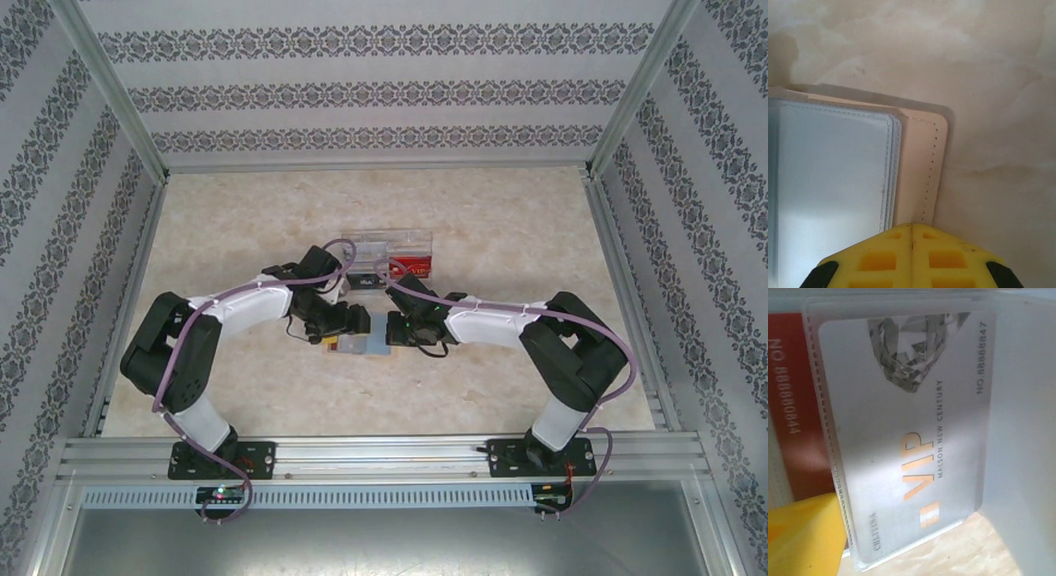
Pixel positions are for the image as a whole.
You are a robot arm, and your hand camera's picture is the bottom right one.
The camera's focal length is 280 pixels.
Operator: 1 inch: is the pale credit card at (908, 425) wider than that?
Robot: Yes.
Operator: What depth does the camera see the pale credit card at (908, 425) at? I need it in inches.
Robot: Around 3.8 inches.
Operator: Guess how far the red credit card at (775, 403) is from the lens. I need it in inches.
Robot: It's about 3.1 inches away.
